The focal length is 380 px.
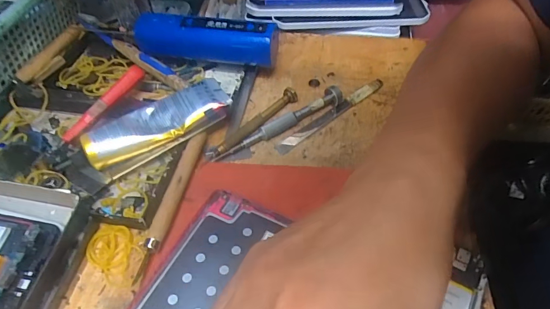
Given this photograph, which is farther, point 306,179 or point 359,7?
point 359,7

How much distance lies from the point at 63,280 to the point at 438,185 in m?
0.23

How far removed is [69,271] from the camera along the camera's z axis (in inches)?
9.49

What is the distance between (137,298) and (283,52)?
10.53 inches

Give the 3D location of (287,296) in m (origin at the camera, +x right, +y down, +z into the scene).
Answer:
(0.005, 0.055, 0.143)

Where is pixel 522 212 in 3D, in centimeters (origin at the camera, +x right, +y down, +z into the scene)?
(47.5, 11.2, 72.9)

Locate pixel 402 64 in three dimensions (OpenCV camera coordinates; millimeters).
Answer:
(127, -90, 378)

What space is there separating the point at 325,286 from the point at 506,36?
0.769 feet

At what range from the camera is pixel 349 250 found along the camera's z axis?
15.5 cm

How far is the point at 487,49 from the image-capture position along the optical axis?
26.6 cm

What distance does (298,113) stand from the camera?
32.2 centimetres

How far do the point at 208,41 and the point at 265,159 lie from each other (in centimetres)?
12.1

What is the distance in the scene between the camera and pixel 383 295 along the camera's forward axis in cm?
14.8

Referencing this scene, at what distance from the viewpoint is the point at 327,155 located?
1.004 feet

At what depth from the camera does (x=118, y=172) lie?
0.942 ft

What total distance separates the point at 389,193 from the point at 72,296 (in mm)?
203

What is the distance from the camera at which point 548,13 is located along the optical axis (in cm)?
26.8

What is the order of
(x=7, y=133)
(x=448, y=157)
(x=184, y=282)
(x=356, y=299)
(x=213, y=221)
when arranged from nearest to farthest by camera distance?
(x=356, y=299) < (x=448, y=157) < (x=184, y=282) < (x=213, y=221) < (x=7, y=133)

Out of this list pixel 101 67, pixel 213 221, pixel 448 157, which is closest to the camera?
pixel 448 157

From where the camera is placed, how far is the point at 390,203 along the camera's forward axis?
0.17 meters

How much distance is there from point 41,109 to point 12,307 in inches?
7.29

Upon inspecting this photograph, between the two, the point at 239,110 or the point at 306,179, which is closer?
the point at 306,179

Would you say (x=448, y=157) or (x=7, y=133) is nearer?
(x=448, y=157)
